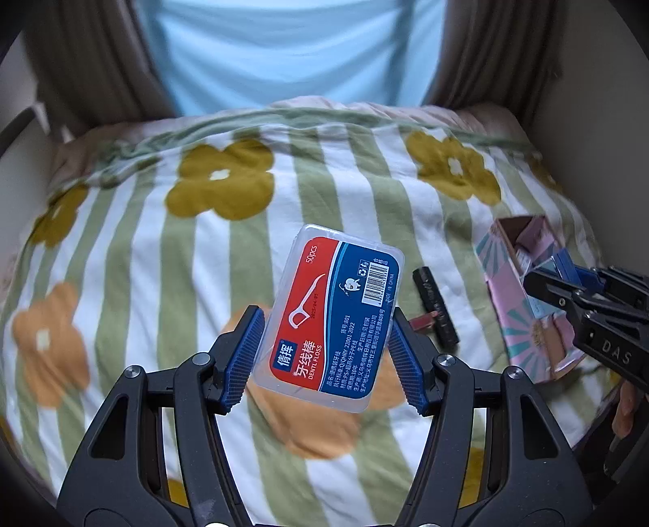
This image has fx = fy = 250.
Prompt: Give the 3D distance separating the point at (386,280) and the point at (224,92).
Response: ~998 mm

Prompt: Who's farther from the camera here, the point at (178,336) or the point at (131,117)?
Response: It would be the point at (131,117).

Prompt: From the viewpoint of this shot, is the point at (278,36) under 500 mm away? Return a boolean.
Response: false

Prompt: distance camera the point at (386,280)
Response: 108 mm or so.

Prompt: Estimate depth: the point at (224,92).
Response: It's 773 mm away.

